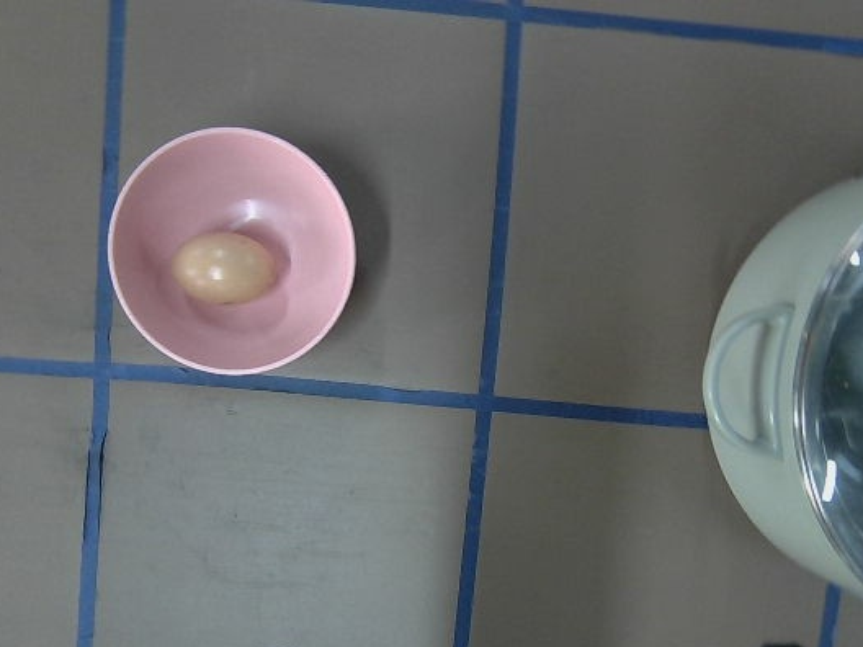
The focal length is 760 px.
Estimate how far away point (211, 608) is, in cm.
48.6
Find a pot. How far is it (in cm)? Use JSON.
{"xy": [845, 260], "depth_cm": 34.4}
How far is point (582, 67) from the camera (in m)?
0.466
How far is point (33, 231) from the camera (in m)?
0.466
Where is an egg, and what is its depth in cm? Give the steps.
Pixel: (221, 268)
Edges: (172, 267), (273, 267)
Size in pixels = 273 − 172 = 101 px
Physical size ≈ 5.9 cm
Depth = focal length × physical size / size in pixels = 760 × 5.9 / 101 = 44.4 cm
